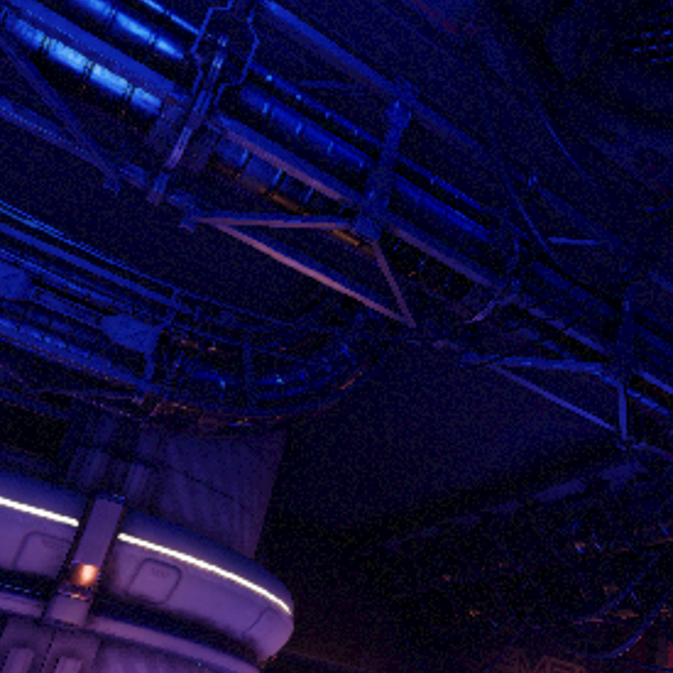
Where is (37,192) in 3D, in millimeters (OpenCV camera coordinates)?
(-3691, -1725, 11464)

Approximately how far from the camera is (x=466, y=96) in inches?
318

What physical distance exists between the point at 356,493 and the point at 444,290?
42.9 ft

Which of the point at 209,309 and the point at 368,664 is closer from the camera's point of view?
the point at 209,309

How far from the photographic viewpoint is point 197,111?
533cm

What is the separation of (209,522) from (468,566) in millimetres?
7560

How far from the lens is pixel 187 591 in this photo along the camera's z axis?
11.3 metres

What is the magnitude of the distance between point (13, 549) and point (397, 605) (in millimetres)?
13774

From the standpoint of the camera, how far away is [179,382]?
9579 mm

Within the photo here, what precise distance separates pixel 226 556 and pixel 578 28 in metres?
8.92

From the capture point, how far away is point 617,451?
13.5m

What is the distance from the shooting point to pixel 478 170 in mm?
8832

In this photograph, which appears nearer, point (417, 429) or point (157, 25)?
point (157, 25)

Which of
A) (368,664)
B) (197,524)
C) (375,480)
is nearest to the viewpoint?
(197,524)

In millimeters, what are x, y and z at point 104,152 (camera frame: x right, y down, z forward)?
(-1481, -1166, 5924)

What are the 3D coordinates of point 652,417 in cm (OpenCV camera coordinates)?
(313, 80, 731)

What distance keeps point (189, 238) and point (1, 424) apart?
3874mm

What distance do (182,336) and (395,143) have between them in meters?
4.83

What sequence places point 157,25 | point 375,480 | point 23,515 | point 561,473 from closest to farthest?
point 157,25 → point 23,515 → point 561,473 → point 375,480

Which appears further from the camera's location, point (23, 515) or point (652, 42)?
point (23, 515)

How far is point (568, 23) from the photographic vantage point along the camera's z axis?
5.95m

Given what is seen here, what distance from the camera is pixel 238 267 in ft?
38.5

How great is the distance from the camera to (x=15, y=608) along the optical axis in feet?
34.3
